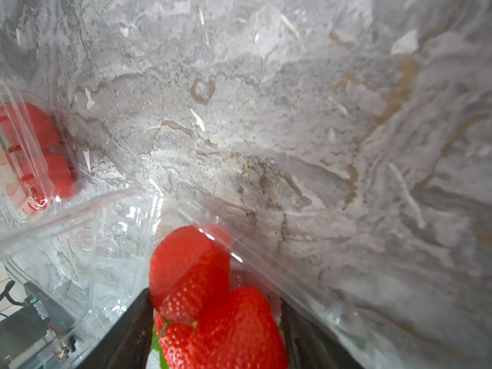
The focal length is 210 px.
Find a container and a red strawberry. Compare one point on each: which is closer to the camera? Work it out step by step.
Container: pixel (80, 254), depth ≈ 24.2 cm
Red strawberry: pixel (236, 339), depth ≈ 7.9 cm
Depths: 7.9 < 24.2
Answer: red strawberry
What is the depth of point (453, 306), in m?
0.07
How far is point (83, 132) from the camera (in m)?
0.17
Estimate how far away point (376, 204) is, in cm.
7.6
